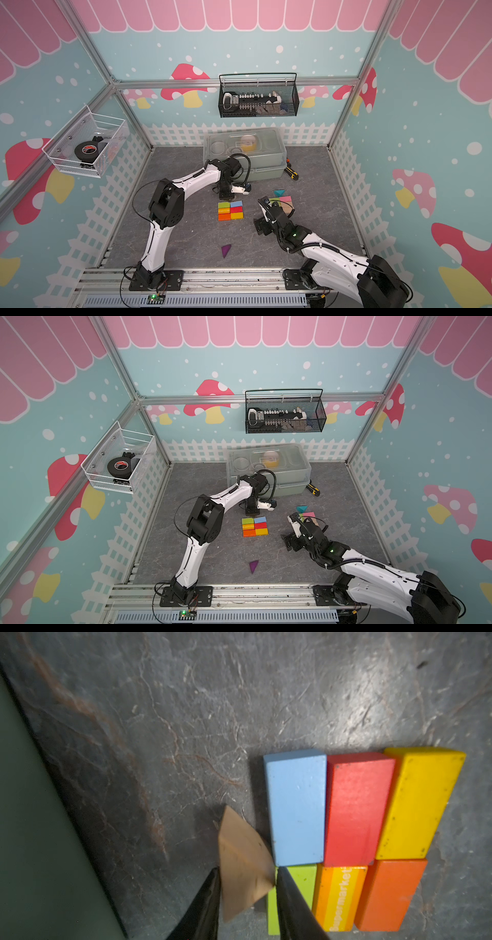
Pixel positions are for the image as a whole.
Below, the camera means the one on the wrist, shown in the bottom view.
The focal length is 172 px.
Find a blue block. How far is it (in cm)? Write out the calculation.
Location: (294, 804)
Edge pixels: (269, 810), (325, 805)
Apparent size = sqrt((325 - 269)^2 + (810 - 805)^2) = 56 px
Real size ≈ 2.9 cm
Depth = focal length * real size / apparent size = 172 * 2.9 / 56 = 8.9 cm
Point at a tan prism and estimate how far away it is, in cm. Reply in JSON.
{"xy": [239, 845], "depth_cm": 9.2}
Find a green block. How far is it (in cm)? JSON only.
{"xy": [303, 879], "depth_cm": 10.6}
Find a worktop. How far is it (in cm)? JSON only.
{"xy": [160, 711], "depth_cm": 8.7}
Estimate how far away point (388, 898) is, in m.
0.111
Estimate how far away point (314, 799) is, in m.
0.088
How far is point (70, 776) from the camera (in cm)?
9.8
